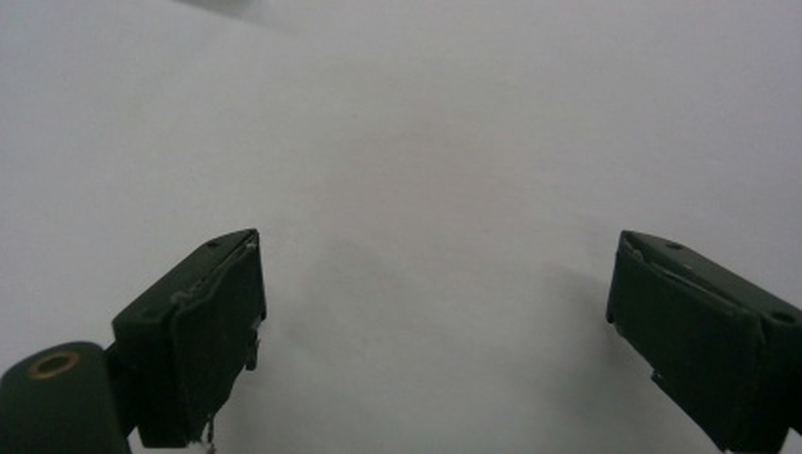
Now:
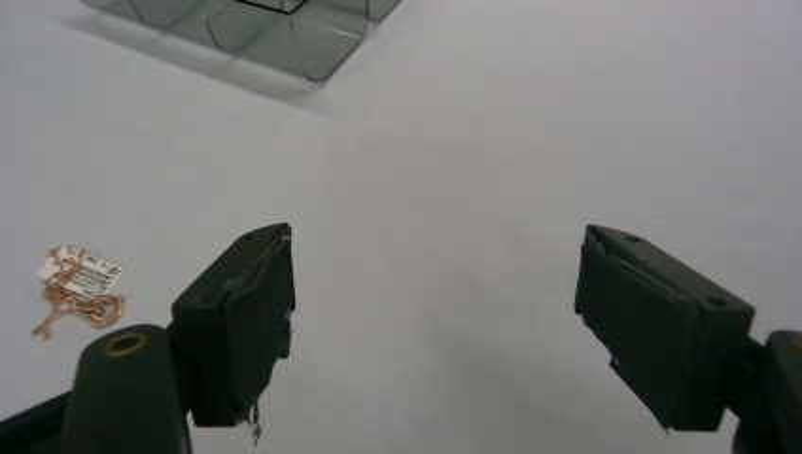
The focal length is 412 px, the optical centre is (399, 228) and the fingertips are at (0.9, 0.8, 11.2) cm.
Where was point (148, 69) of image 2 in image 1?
out of view
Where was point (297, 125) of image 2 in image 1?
[232, 42]
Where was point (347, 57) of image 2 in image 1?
out of view
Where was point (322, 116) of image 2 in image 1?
[264, 29]
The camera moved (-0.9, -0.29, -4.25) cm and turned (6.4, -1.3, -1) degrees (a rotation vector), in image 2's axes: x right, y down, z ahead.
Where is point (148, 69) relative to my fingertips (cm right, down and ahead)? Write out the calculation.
Same point in image 1: out of view, so can't triangulate
Depth by eye ≈ 23.8 cm
Right of the camera ≈ -14.7 cm
Down from the camera ≈ -9.3 cm
From the fingertips = (right, down, depth) - fingertips = (-14.7, -9.3, 23.8) - (0.9, 0.8, 11.2) = (-15.6, -10.1, 12.6) cm
Between the fingers? no
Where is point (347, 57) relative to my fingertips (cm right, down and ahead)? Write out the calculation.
Same point in image 1: out of view, so can't triangulate
Depth by eye ≈ 23.2 cm
Right of the camera = (x - centre x) · depth / focal length = (347 - 399) · 23.2 / 412 = -2.9 cm
Down from the camera = (y - centre y) · depth / focal length = (57 - 228) · 23.2 / 412 = -9.6 cm
From the fingertips = (right, down, depth) - fingertips = (-2.9, -9.6, 23.2) - (0.9, 0.8, 11.2) = (-3.8, -10.4, 12.0) cm
Between the fingers? no
